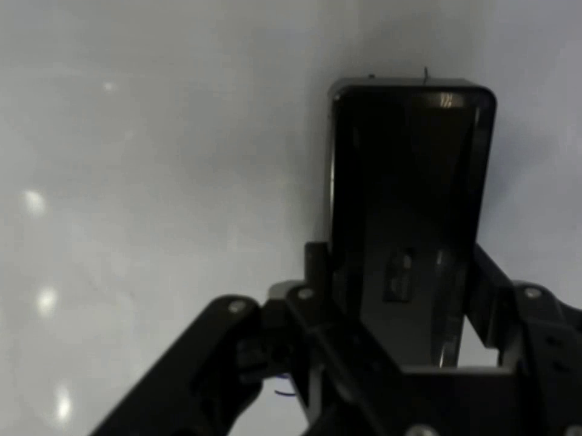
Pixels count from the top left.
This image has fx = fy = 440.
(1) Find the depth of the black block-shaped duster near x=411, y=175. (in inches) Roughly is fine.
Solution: Estimated at 5 in.
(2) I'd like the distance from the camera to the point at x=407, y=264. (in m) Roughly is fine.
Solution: About 0.15 m from the camera.
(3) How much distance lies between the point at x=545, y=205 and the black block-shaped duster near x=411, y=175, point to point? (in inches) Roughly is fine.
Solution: approx 3 in
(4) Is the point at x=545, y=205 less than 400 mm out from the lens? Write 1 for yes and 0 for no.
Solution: 1
